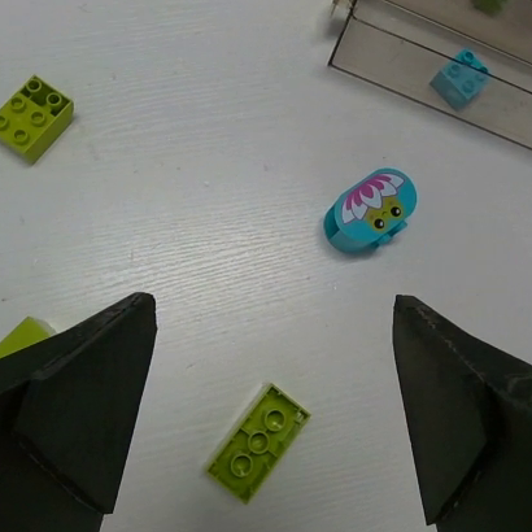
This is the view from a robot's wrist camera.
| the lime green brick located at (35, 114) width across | 0.05 m. |
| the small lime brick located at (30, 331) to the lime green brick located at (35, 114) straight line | 0.14 m. |
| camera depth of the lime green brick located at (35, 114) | 0.33 m. |
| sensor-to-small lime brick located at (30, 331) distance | 0.29 m. |
